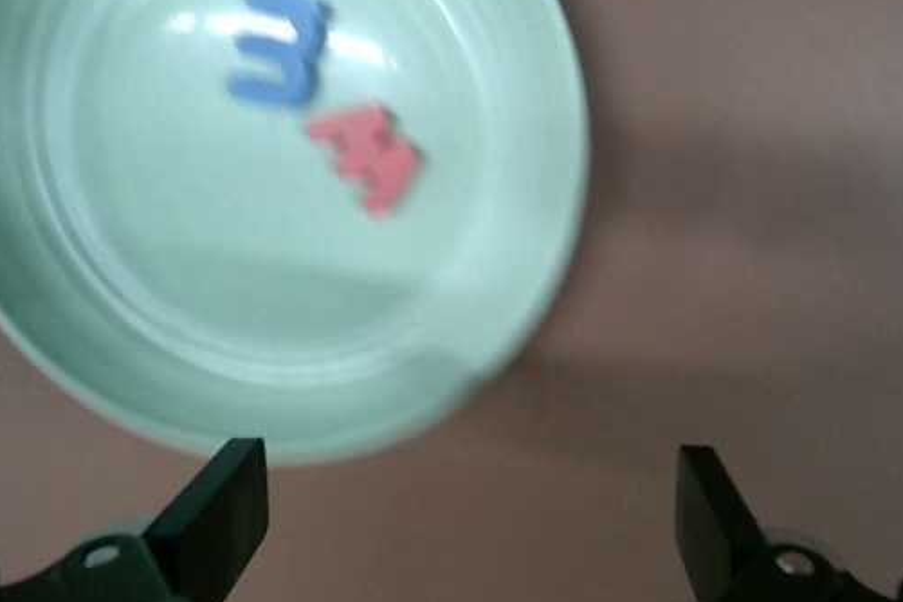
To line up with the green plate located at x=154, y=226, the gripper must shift left.
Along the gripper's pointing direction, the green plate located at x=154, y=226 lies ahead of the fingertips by 7.1 cm.
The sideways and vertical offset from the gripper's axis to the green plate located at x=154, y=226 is 11.1 cm to the left and 5.2 cm up.
